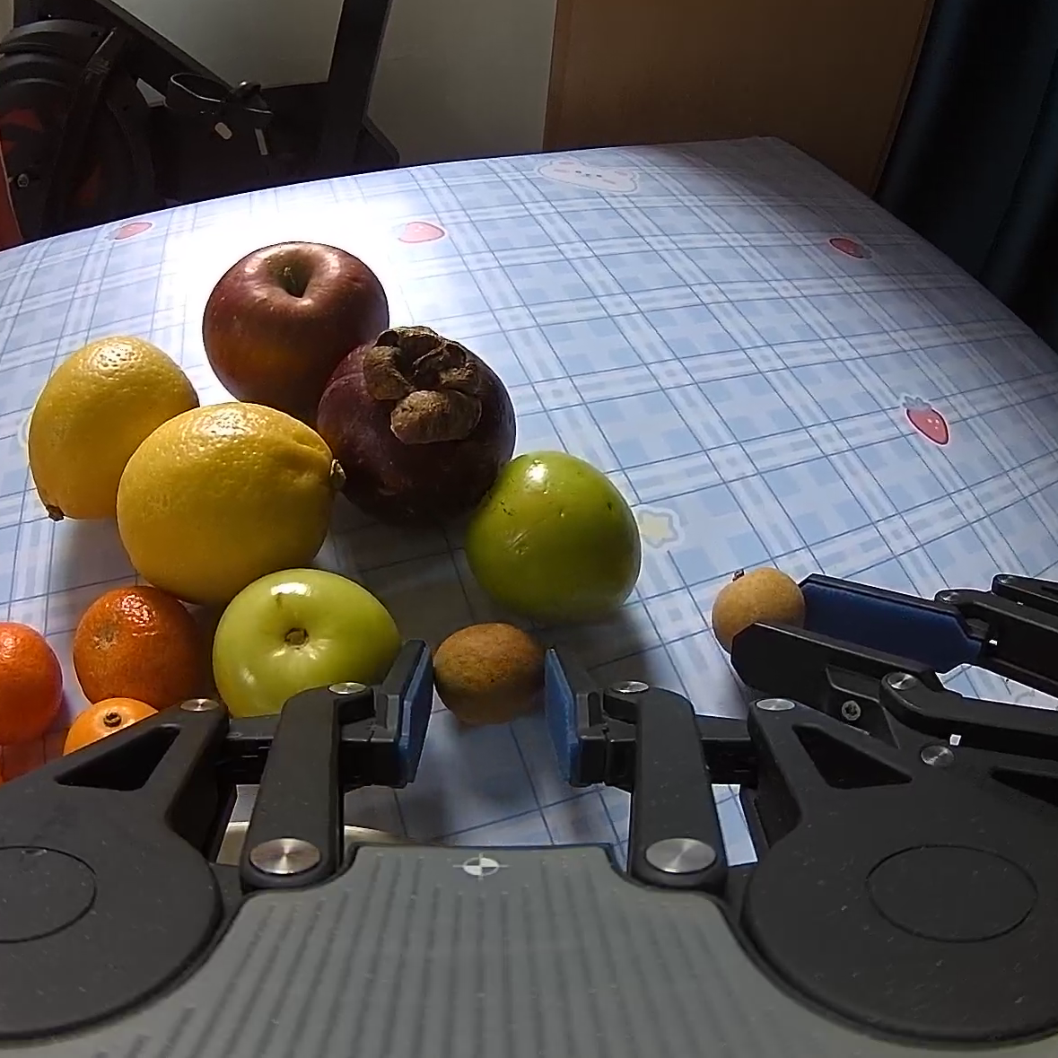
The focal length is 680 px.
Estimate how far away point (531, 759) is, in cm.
17.1
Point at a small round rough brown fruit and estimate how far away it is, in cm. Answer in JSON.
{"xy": [488, 670], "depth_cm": 14.5}
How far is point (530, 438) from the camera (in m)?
0.244
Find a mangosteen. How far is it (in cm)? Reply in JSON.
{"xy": [414, 415], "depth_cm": 17.3}
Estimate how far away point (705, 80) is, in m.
0.466
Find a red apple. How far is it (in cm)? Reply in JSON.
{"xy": [289, 310], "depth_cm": 20.3}
